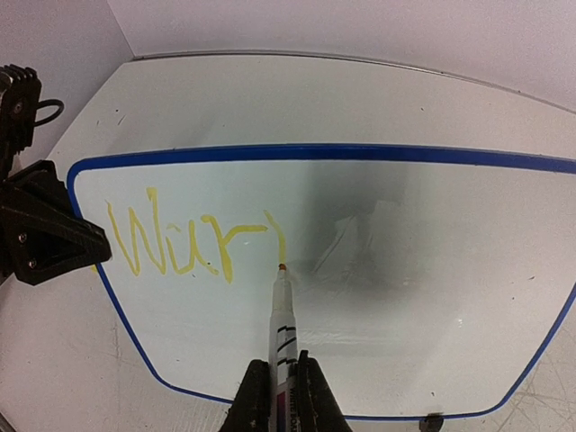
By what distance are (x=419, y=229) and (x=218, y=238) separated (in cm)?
9.5

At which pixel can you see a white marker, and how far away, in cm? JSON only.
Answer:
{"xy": [283, 324], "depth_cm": 10.8}

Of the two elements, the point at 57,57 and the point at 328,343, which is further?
the point at 57,57

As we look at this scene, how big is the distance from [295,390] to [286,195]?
0.080 metres

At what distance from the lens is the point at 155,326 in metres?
0.197

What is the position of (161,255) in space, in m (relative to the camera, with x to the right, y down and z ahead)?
(-0.067, 0.022, 0.164)

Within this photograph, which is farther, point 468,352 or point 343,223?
point 468,352

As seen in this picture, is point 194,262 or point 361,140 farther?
point 361,140

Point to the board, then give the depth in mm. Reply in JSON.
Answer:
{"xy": [406, 271], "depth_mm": 137}

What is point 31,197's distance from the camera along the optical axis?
153 millimetres

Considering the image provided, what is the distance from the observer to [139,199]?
0.488ft

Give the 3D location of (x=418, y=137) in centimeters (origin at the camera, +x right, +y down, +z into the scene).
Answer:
(17.7, -10.2, 36.5)

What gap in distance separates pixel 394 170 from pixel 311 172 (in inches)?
1.32

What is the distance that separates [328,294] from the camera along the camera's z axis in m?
0.153

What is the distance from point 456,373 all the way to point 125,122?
56.5 centimetres

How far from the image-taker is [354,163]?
0.390 ft

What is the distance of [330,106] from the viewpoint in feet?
1.359

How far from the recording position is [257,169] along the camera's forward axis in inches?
5.07

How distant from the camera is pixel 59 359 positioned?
283 mm
